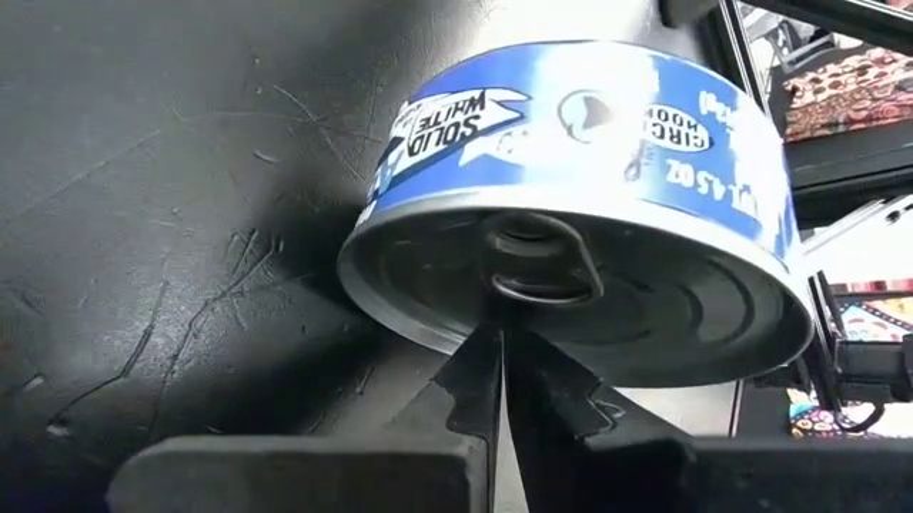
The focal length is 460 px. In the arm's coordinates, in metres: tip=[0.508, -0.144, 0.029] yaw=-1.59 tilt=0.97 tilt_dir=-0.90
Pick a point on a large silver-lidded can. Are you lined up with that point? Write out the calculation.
Large silver-lidded can: at (578, 193)
Spot straight below the gripper: (503, 341)
Error right in the picture ≈ -0.036 m, after correcting for the viewing angle (in raw pixels, the point is right of the landing spot)
Error up in the picture ≈ 0.017 m
Picture right, in the arm's axes = (cos(yaw), sin(yaw)) = (cos(-1.59), sin(-1.59)) = (-0.019, -1.000)
Picture up, in the arm's axes = (-sin(yaw), cos(yaw)) = (1.000, -0.019)
Move = error right × picture right + error up × picture up = -0.036 × (-0.019, -1.000) + 0.017 × (1.000, -0.019) = (0.018, 0.036) m
New position = tip + move = (0.508, -0.144) + (0.018, 0.036) = (0.526, -0.108) m
Length of the move = √(0.018² + 0.036²) = 0.040 m
Lined up (within 0.02 m)? 0.040 ≥ 0.02, so no
